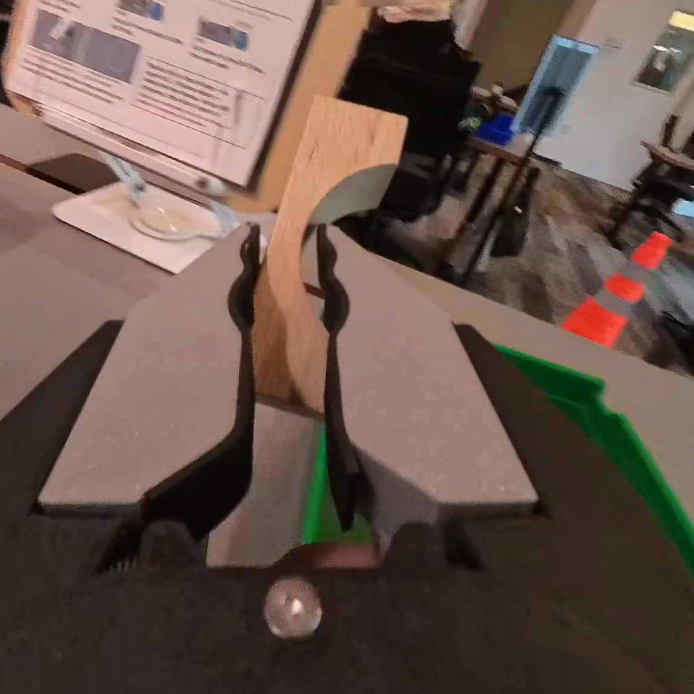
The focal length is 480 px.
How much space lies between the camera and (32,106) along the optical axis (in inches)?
16.07

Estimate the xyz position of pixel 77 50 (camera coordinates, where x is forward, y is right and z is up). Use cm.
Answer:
(40.2, -26.1, 28.8)

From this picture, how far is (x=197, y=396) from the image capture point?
0.256 ft

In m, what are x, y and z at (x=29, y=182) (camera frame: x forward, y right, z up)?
(0.545, -0.404, 0.210)

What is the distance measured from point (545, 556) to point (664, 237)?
1909 millimetres

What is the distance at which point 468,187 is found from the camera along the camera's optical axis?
429.6cm

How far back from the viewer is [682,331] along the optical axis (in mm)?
2968

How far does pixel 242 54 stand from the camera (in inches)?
15.09

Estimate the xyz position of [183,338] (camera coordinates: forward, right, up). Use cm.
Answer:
(8.8, -3.1, 0.2)

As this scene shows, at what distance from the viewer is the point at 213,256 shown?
4.34 inches

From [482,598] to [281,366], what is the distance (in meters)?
0.07

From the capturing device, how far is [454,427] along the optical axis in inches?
3.11

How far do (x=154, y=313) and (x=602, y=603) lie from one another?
0.08m

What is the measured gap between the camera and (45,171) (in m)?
0.58

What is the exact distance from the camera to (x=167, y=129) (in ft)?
1.34
